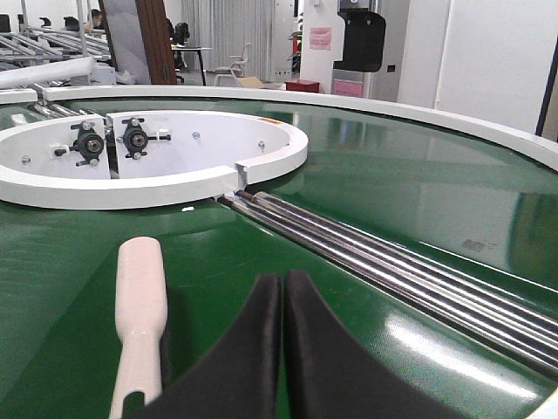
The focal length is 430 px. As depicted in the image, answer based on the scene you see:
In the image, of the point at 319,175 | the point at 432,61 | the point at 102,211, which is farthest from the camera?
the point at 432,61

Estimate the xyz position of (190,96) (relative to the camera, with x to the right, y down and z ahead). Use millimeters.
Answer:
(-345, -381, 1668)

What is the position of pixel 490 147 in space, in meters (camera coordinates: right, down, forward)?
(0.500, -0.113, 1.037)

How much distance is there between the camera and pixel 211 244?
535mm

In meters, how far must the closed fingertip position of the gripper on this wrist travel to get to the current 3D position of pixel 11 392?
0.30

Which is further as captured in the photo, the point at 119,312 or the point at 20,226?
the point at 20,226

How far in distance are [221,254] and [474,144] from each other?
0.81 meters

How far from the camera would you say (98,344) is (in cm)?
36.5

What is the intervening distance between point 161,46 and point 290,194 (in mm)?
1555

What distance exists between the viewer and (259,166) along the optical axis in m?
0.72

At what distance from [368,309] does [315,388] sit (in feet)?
1.22

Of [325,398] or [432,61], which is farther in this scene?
[432,61]

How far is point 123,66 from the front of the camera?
2258mm

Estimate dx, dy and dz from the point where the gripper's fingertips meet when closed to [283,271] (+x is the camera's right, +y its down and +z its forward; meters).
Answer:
(0.004, 0.055, 0.361)

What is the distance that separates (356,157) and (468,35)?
2838 millimetres

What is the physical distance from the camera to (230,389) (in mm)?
65

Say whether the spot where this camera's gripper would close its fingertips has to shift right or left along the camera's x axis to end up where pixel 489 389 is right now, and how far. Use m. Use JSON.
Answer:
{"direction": "right", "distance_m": 0.159}

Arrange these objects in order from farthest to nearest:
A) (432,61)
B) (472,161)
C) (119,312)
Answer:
(432,61) → (472,161) → (119,312)

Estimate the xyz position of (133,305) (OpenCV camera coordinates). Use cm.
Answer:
(-10.9, 8.1, 32.2)

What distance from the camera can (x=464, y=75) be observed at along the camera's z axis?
10.935 feet

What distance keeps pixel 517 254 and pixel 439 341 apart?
0.23 m

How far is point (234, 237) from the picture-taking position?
55.5 centimetres

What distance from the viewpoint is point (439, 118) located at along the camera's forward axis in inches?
49.90

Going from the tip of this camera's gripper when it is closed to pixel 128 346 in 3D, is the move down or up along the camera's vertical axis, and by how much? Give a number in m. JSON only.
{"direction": "down", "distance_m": 0.063}

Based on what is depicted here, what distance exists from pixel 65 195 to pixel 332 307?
406mm

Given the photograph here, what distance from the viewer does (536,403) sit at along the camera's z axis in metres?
0.32

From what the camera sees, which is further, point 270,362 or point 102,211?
point 102,211
